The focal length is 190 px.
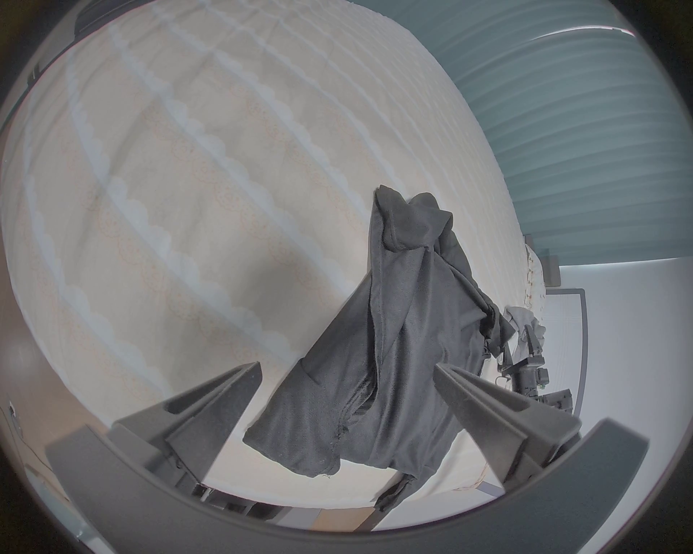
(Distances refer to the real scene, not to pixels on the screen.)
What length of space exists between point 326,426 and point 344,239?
0.174 metres

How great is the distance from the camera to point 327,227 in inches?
6.33

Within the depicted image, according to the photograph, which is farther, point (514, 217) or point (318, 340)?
point (514, 217)

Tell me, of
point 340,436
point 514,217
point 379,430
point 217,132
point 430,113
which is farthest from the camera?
point 514,217

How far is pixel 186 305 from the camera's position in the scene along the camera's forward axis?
101mm

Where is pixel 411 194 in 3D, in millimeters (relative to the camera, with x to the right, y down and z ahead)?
(88, -109, 230)

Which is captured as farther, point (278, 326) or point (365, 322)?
point (365, 322)

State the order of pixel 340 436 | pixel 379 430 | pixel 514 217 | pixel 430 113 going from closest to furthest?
pixel 340 436 < pixel 379 430 < pixel 430 113 < pixel 514 217

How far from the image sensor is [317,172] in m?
0.157

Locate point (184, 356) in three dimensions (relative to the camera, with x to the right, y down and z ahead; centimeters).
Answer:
(-10.9, 5.5, 9.7)

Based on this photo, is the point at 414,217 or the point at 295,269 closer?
the point at 295,269

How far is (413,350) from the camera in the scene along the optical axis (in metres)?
0.193

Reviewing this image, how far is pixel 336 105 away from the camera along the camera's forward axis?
6.75 inches

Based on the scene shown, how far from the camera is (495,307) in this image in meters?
0.340

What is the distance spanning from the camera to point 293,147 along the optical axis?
145 millimetres

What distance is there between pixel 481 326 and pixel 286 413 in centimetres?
40.7

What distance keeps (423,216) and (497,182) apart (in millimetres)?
846

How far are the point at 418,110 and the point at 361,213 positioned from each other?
0.311 meters

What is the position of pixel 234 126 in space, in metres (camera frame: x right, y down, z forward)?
(-0.093, -0.126, 0.116)

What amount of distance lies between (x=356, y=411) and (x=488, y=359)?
453 millimetres

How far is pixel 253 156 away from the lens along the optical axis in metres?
0.126

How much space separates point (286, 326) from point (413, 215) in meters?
0.152

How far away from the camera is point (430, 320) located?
0.238 metres
